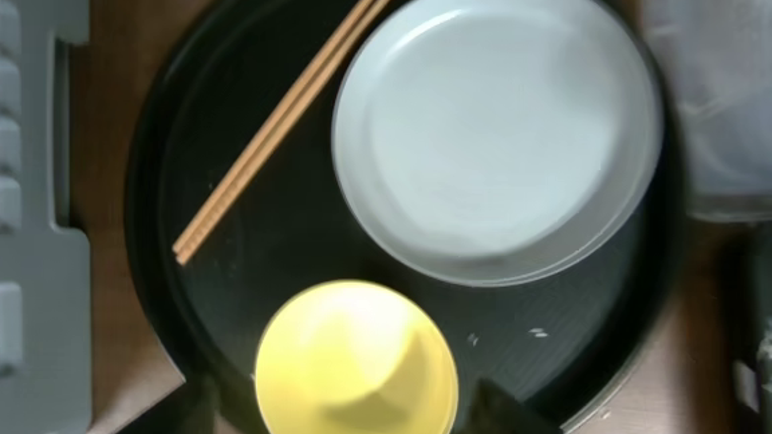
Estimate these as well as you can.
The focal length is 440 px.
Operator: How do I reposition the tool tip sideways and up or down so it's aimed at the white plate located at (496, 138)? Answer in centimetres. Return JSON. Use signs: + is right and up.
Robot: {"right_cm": 9.9, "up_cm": 1.4}
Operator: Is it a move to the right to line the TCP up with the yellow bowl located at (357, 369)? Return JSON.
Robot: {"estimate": true}
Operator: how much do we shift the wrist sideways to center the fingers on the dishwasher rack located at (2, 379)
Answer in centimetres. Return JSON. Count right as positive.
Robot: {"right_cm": -22.3}
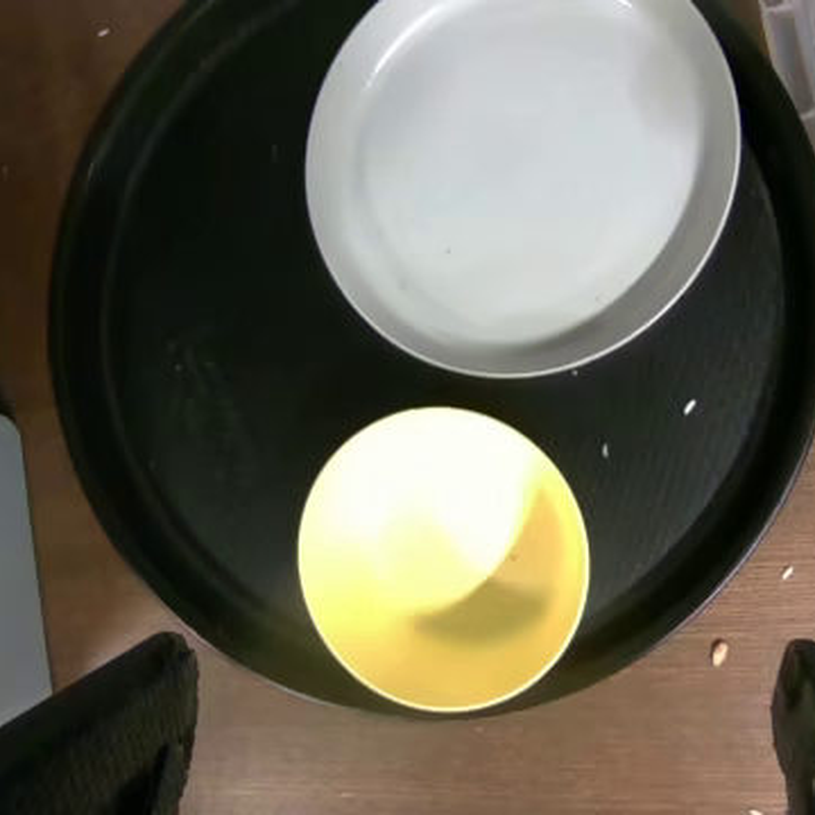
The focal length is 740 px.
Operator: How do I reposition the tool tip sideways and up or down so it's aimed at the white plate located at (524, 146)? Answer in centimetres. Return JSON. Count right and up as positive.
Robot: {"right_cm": 1.7, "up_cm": 4.1}
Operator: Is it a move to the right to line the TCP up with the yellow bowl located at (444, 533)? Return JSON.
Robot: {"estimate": false}
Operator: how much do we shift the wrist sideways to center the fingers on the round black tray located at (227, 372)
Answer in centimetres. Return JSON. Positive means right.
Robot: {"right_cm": -12.7}
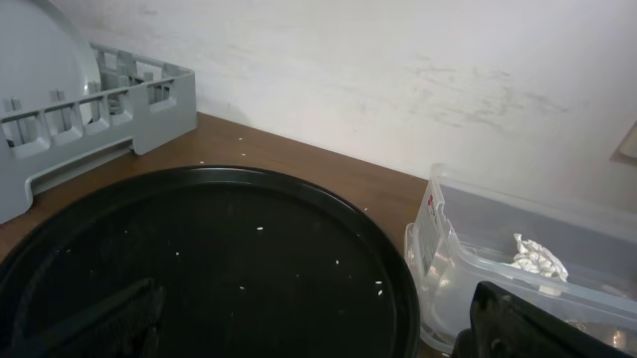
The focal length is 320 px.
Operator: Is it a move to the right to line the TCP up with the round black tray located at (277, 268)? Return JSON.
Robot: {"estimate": false}
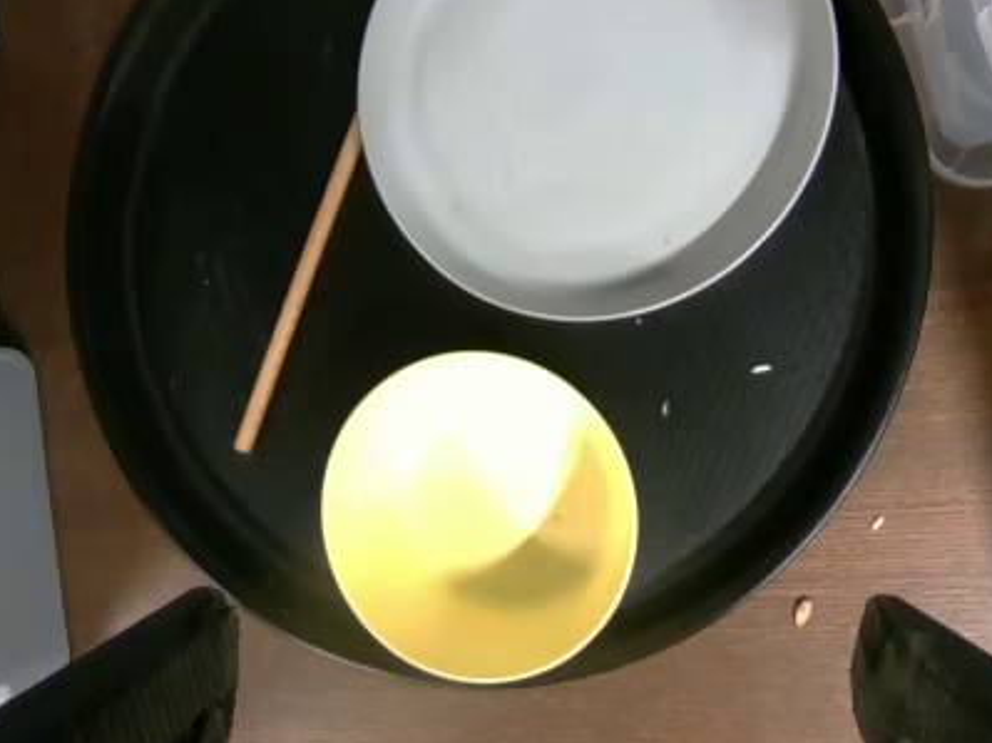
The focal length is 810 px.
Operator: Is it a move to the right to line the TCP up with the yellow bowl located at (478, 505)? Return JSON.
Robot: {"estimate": false}
